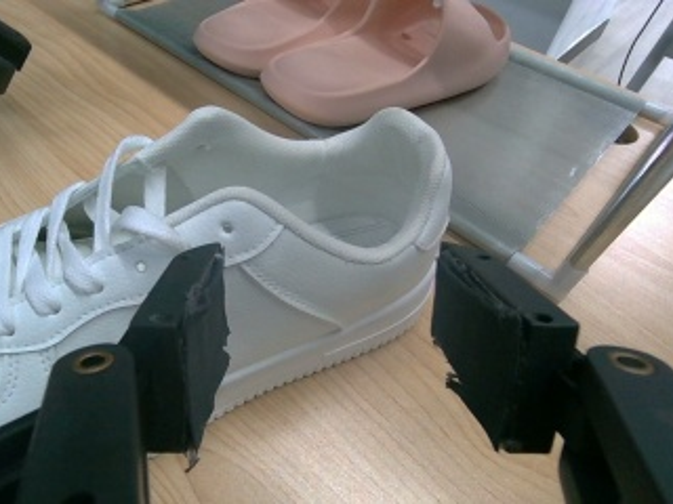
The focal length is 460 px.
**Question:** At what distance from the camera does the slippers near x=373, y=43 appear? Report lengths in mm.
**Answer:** ~391 millimetres

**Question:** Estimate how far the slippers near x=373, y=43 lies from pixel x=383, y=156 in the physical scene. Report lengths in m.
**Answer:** ~0.223 metres

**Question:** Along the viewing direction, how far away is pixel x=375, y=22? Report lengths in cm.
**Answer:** ~39.8 centimetres

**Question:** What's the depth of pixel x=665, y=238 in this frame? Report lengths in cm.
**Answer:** ~32.3 centimetres

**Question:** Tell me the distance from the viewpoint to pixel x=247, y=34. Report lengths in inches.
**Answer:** ~14.6 inches

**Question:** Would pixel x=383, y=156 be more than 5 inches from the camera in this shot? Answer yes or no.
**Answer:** yes

